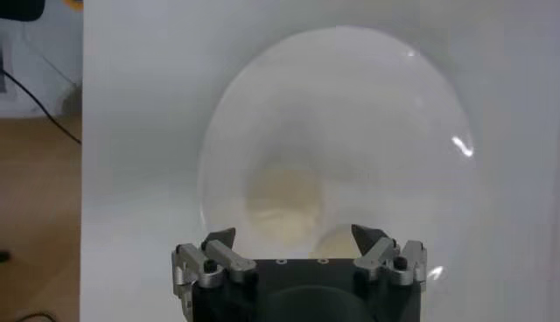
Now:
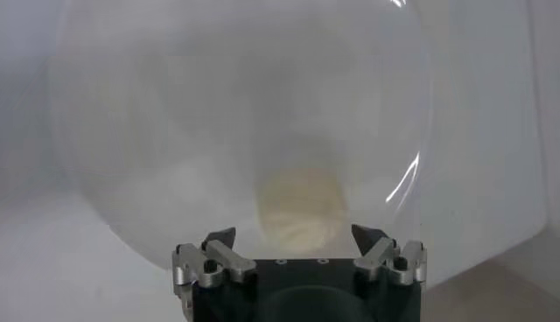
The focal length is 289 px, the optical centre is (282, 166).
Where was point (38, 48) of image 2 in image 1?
[204, 96]
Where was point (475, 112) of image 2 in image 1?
[495, 231]
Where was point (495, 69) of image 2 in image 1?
[517, 202]
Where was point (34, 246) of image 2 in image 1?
[143, 233]
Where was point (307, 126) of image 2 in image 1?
[366, 204]
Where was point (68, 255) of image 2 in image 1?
[163, 248]
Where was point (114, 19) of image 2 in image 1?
[262, 92]
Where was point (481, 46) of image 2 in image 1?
[510, 181]
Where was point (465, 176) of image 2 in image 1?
[475, 280]
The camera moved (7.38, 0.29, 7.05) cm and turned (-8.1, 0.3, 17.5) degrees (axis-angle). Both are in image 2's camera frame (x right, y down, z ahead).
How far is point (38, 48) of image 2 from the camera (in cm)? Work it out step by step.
Match in image 1: (204, 96)
Lens distortion: small
Corrected for the turn = (204, 96) rotated by (8.1, -0.3, -17.5) degrees = (175, 80)
Disparity in x = 175 - 38 = 137 px
Pixels from centre = 175 - 282 = -107 px
Depth = (focal length · move right - pixels from centre · move ahead) / disparity = (289 · 7.38 - (-107) · 7.05) / 137 = (2132.82 - (-754.35)) / 137 = 2887.17 / 137 = 21.1 cm
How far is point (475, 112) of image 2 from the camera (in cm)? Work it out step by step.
Match in image 1: (495, 231)
Lens distortion: small
Corrected for the turn = (495, 231) rotated by (8.1, -0.3, -17.5) degrees = (495, 124)
Disparity in x = 495 - 475 = 20 px
Pixels from centre = 495 - 282 = 213 px
Depth = (focal length · move right - pixels from centre · move ahead) / disparity = (289 · 7.38 - 213 · 7.05) / 20 = (2132.82 - 1501.65) / 20 = 631.17 / 20 = 31.6 cm
